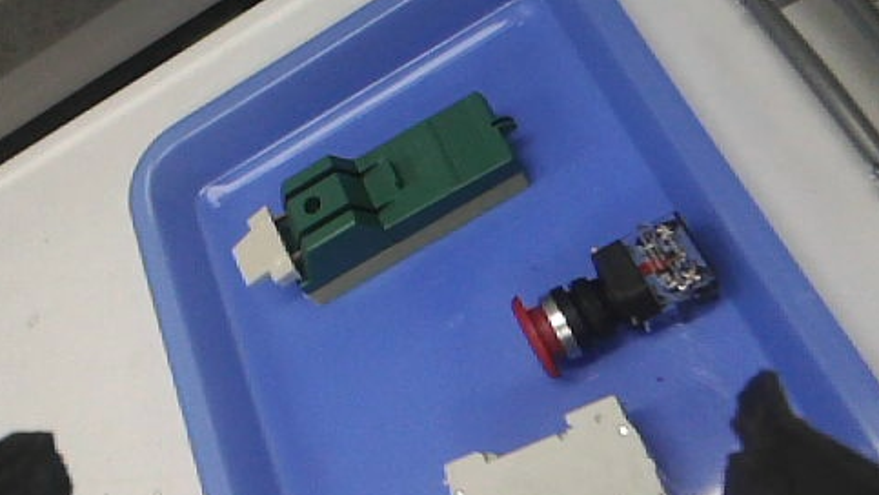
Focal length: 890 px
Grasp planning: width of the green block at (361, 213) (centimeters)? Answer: Roughly 4.9 cm
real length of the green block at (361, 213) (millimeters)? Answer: Roughly 117 mm
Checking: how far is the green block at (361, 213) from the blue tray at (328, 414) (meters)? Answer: Roughly 0.096 m
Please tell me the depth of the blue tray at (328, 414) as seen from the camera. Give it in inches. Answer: Roughly 16.4 in
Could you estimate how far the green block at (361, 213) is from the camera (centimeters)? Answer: Roughly 39.9 cm
